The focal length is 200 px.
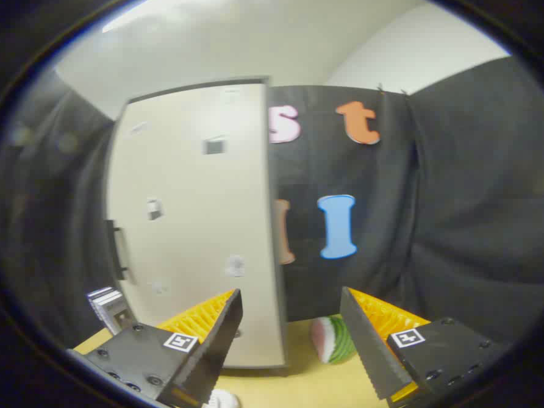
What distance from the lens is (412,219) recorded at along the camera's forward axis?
744mm

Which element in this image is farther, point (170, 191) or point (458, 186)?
point (458, 186)

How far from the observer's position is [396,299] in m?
0.770

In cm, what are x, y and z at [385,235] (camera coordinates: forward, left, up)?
(77.5, -50.2, -16.0)

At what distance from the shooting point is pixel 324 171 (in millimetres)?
826

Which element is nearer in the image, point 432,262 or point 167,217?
point 167,217

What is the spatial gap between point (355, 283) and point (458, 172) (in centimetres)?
72.5

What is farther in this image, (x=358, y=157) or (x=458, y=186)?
(x=358, y=157)

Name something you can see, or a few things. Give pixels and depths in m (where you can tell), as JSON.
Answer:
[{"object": "dark bar handle", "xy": [114, 250]}, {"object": "shoe cabinet", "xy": [197, 222], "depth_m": 0.350}, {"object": "watermelon-slice toy", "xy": [333, 340]}, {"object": "yellow worktop", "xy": [294, 390]}]

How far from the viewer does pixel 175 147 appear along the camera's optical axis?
1.145ft

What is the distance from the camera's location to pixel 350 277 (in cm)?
81.5

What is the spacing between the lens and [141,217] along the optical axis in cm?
34.5

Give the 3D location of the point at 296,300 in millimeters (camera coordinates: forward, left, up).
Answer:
(841, -104, -527)

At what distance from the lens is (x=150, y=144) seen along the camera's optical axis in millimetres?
346

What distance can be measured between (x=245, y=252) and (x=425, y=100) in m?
0.992

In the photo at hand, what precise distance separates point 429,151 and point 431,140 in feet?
0.191

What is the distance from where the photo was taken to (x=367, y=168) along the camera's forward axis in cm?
81.8

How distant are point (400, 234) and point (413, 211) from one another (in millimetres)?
139
